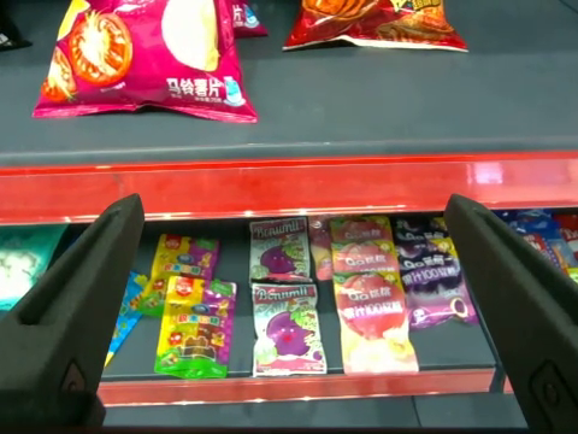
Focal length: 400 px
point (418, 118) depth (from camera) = 0.301 m
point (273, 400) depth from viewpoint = 0.616 m
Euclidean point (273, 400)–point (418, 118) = 0.496 m
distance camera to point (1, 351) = 0.068 m
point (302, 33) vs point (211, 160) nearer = point (211, 160)
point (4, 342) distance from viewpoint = 0.070 m
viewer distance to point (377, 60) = 0.364 m
